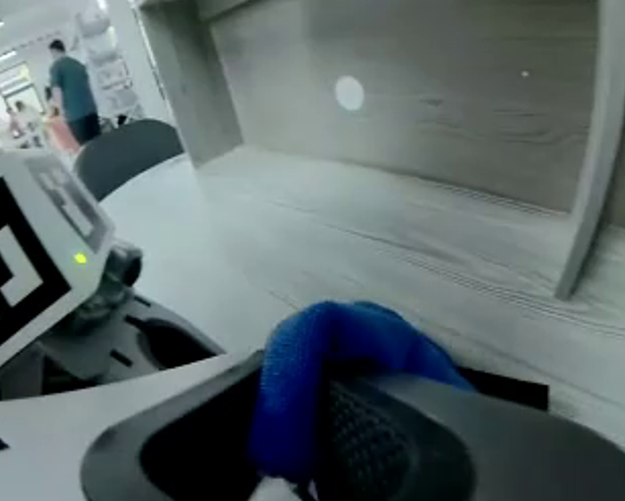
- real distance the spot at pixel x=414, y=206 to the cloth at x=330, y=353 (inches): 11.3
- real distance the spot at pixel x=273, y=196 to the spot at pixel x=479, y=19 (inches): 13.1
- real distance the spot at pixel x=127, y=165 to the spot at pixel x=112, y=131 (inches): 5.6
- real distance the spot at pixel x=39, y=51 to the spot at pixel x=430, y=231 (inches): 193.2
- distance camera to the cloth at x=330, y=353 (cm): 10.0
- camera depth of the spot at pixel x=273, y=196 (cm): 43.2
